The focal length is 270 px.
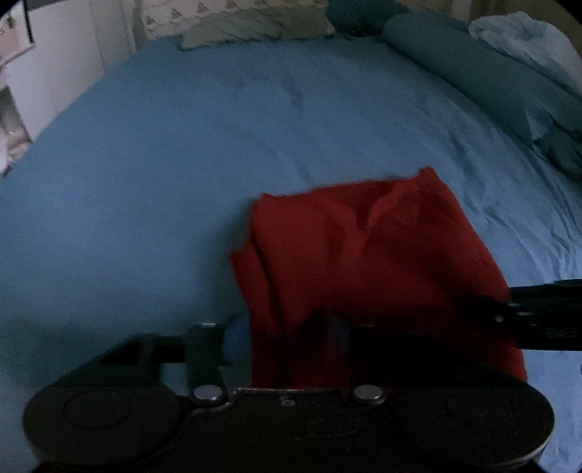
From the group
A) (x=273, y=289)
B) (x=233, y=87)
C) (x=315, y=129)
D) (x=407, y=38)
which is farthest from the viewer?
(x=407, y=38)

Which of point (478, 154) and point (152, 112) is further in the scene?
point (152, 112)

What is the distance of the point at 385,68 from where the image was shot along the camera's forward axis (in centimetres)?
58.3

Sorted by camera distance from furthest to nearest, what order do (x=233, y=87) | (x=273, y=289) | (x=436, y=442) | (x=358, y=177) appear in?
(x=233, y=87) → (x=358, y=177) → (x=273, y=289) → (x=436, y=442)

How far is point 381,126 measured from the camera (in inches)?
14.48

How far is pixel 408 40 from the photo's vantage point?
0.661 m

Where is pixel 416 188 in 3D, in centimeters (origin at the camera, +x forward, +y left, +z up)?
(24.7, -12.9, 6.4)

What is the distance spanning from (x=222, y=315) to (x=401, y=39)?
1077mm

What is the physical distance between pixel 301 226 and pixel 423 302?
0.375ft

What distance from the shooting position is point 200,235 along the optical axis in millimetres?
239

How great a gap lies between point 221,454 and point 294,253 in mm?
167

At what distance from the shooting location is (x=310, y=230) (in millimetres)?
215

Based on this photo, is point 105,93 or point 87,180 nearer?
point 87,180

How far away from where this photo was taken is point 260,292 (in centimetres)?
18.5

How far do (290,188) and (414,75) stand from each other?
610 mm

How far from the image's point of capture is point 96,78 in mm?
812

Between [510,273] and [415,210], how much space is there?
0.440 ft

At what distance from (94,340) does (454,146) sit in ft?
1.740

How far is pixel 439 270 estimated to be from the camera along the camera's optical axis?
190mm

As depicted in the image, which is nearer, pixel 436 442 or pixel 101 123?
pixel 436 442

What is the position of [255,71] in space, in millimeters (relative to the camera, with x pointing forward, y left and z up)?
(538, 85, 436)

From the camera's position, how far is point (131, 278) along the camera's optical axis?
0.211 metres

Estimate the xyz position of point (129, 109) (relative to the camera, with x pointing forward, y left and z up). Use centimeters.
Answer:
(44.4, 35.2, 30.9)
